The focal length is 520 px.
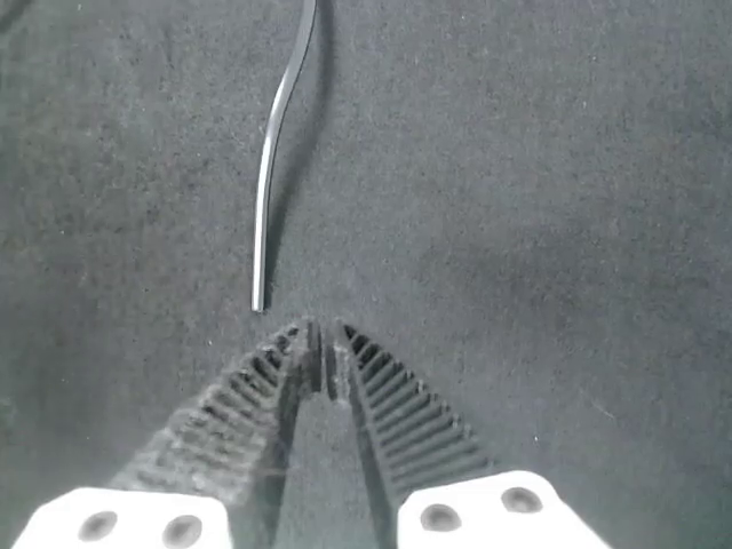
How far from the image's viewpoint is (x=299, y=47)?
19.4cm

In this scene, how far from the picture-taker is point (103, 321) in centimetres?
19.3

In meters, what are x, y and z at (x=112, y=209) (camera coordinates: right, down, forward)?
(-0.092, -0.021, 0.194)

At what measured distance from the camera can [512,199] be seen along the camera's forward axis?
19.4 cm

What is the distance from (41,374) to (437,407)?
16.4cm

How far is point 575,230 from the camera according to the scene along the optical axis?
0.195 m

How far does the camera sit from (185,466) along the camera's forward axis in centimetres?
8.4

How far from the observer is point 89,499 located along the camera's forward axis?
2.98 inches

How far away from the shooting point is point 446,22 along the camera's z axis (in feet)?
0.639

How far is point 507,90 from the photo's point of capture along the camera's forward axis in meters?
0.195

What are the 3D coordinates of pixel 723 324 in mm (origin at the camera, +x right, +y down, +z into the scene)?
(136, 22, 195)

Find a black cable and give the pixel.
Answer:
(265, 172)

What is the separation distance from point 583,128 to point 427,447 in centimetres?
15.3

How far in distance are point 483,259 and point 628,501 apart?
0.105 m

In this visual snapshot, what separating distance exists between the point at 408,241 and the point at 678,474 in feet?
0.436
